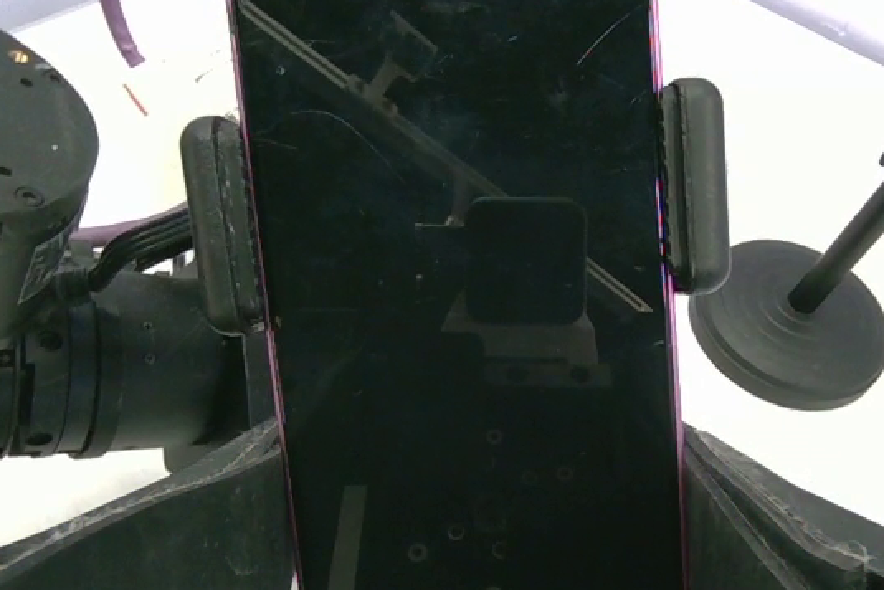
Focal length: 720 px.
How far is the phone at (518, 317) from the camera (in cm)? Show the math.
Actual size ≈ 6.5 cm
Edge pixels: (271, 333), (670, 308)
Apparent size = √((670 - 271)² + (333 - 308)²) = 400 px
Distance = focal length · actual size / apparent size = 720 · 6.5 / 400 = 11.7 cm
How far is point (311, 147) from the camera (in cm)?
11.2
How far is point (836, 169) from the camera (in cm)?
49.5
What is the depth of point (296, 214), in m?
0.112
